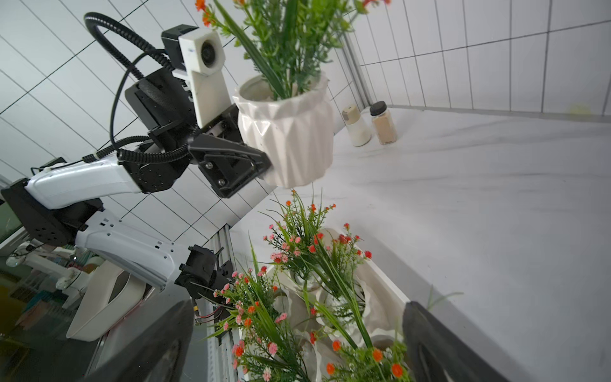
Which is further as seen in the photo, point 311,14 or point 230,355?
point 230,355

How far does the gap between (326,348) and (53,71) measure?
2.765 feet

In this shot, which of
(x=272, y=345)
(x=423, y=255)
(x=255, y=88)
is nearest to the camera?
(x=255, y=88)

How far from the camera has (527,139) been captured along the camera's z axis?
0.404 m

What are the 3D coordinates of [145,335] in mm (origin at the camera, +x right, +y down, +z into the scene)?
(-50, 44, 70)

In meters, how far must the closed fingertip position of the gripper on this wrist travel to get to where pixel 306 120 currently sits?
0.128

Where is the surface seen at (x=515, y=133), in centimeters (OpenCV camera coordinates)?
(43.6, -10.6, 42.6)

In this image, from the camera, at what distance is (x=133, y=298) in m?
0.756

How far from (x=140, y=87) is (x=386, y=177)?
1.673 feet

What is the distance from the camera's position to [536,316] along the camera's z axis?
9.91 inches

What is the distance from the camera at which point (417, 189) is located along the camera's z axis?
0.465 m

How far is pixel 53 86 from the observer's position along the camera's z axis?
1.791ft

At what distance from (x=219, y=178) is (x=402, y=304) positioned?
0.879ft

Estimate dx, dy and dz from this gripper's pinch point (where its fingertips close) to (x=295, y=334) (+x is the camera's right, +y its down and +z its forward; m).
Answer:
(-0.003, 0.143, 0.215)

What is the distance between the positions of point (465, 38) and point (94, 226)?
2.775 ft

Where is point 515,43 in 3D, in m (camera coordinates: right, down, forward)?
(0.417, -0.261, 0.406)

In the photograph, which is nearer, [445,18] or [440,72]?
[445,18]

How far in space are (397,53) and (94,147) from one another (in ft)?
3.041

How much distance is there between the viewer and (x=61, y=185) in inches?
13.38

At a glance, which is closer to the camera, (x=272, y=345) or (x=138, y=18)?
(x=272, y=345)

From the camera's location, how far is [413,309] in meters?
0.090

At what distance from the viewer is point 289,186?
0.203 m

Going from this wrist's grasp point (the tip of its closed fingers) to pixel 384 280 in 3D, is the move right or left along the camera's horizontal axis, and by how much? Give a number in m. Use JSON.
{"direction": "right", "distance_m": 0.123}

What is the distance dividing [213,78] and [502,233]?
1.468 ft

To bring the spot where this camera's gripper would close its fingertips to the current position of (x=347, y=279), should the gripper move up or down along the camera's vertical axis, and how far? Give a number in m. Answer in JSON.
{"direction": "down", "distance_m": 0.067}

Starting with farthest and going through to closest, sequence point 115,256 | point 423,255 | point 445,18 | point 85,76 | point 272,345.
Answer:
1. point 85,76
2. point 445,18
3. point 115,256
4. point 423,255
5. point 272,345

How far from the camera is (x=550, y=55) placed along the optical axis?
0.377 metres
